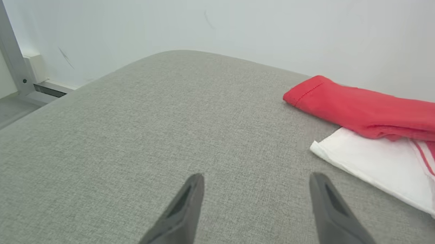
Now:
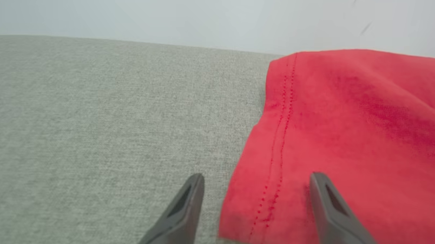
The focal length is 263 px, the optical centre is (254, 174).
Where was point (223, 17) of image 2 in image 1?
[353, 66]
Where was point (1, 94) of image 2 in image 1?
[267, 89]
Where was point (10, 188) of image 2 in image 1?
[296, 125]
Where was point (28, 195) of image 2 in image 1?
[305, 129]
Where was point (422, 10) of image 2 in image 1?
out of view
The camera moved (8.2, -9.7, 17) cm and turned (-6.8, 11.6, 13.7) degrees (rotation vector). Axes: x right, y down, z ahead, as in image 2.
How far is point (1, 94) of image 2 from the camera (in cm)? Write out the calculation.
Match in image 1: (267, 89)
Lens distortion: too large to triangulate
Estimated depth ~ 16.5 cm
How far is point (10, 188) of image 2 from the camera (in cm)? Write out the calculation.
Match in image 1: (296, 125)
Lens distortion: too large to triangulate
Estimated depth ~ 11.5 cm
